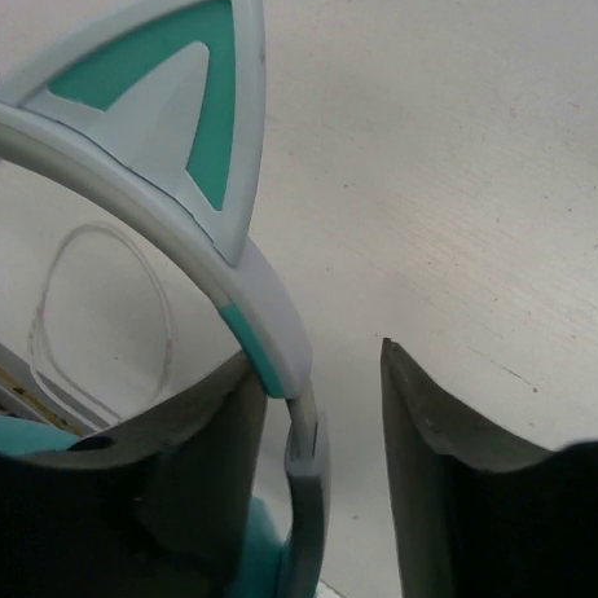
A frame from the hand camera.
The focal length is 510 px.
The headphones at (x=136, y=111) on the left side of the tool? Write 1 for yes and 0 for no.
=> 1
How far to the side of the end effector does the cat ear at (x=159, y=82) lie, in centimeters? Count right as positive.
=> -2.7
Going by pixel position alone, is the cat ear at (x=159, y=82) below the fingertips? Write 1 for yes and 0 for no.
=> 0
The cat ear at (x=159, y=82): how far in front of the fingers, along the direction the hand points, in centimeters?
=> 0.5
